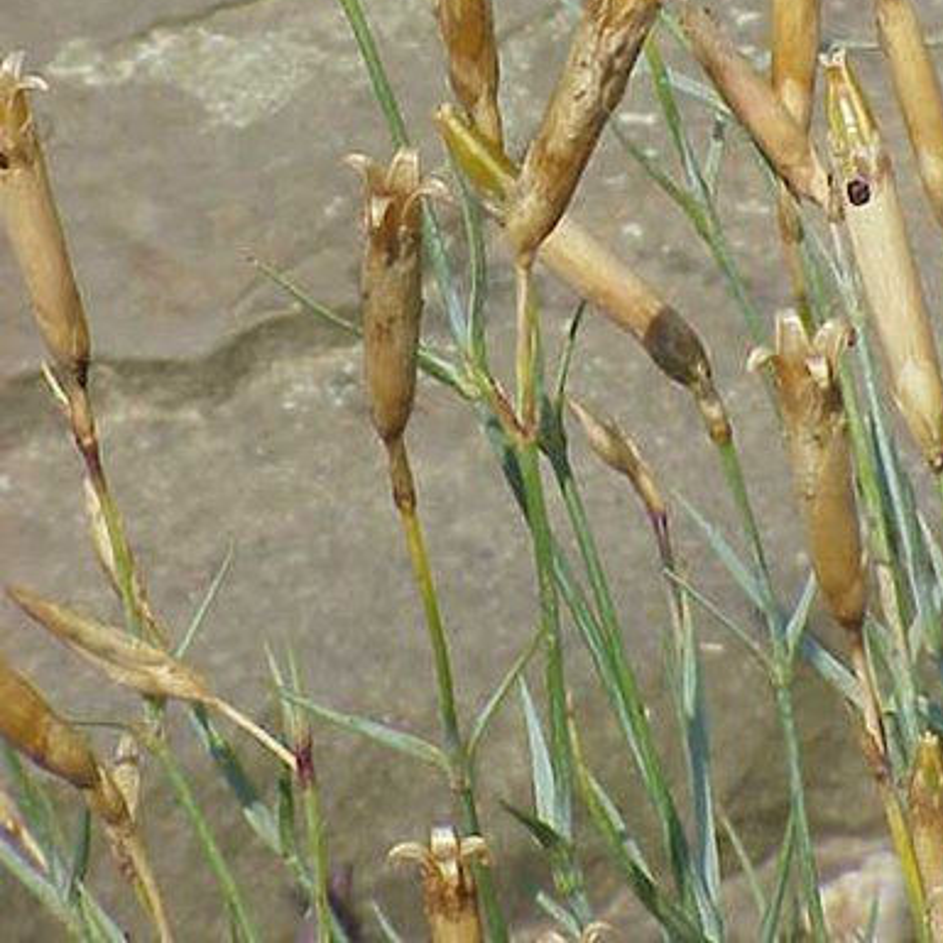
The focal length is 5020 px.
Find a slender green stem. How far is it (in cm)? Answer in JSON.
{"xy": [447, 696], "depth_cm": 42.5}
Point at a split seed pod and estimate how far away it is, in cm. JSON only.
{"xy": [885, 263], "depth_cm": 43.4}
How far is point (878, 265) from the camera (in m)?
0.434
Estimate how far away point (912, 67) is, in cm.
46.4
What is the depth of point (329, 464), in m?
0.625
